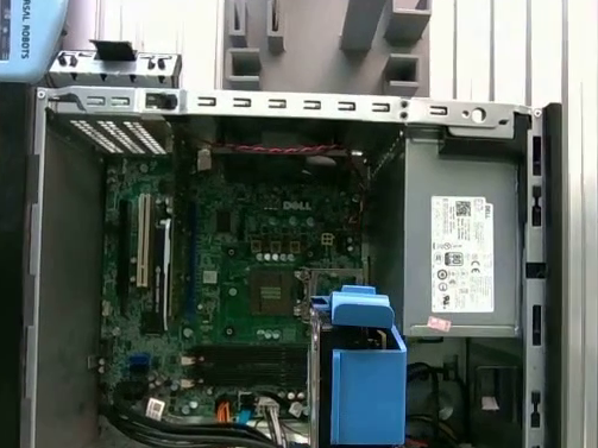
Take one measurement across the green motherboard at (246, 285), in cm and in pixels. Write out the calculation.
Real span: about 21.4 cm
Edge pixels: (103, 280), (331, 289)
Apparent span = sqrt((331 - 103)^2 + (289 - 280)^2) = 228 px
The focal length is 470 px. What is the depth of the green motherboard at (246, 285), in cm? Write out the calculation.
Distance from the camera = focal length * real span / apparent span = 470 * 21.4 / 228 = 44.1 cm
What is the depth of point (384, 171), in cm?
38.7
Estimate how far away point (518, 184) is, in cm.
31.7
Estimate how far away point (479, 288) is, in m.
0.31
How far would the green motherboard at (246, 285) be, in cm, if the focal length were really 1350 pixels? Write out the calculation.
Distance from the camera = focal length * real span / apparent span = 1350 * 21.4 / 228 = 126.7 cm
